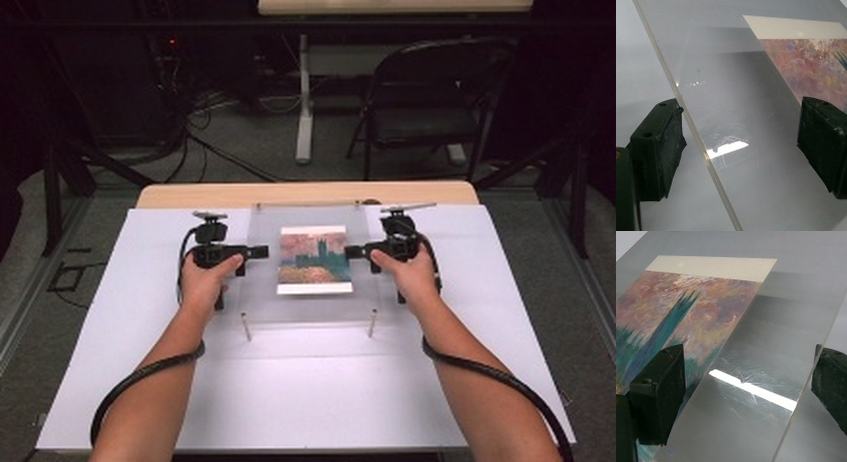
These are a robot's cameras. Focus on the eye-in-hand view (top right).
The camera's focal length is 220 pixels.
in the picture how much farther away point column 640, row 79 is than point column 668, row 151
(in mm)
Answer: 45 mm.
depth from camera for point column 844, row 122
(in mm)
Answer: 81 mm.
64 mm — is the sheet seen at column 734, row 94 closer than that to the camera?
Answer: No.
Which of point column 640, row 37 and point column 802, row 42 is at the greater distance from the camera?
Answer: Point column 802, row 42.
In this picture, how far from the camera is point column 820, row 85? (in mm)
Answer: 148 mm.
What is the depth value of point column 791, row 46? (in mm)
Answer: 159 mm.
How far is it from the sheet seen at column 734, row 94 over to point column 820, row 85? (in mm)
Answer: 57 mm.
